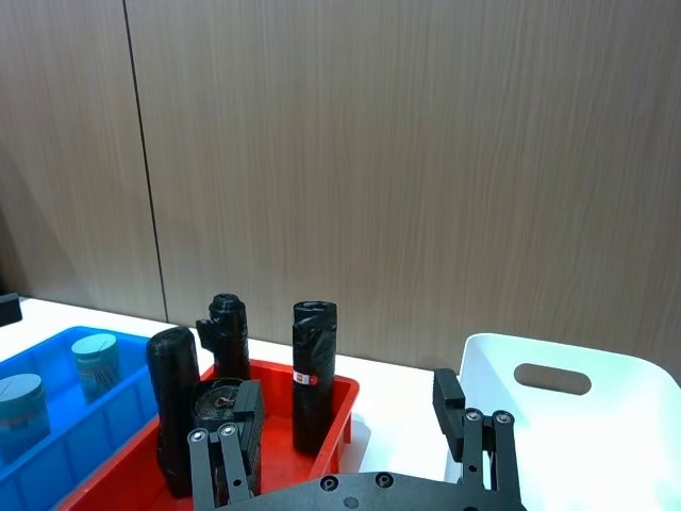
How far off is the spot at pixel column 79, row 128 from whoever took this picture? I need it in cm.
67.6 cm.
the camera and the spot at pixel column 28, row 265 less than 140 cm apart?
Yes.
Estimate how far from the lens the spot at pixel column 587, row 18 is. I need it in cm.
43.6 cm.
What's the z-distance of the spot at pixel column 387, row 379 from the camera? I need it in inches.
23.5 in.
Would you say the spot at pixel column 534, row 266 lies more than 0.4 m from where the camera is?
Yes.
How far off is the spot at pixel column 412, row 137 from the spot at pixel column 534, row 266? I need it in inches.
8.9 in.
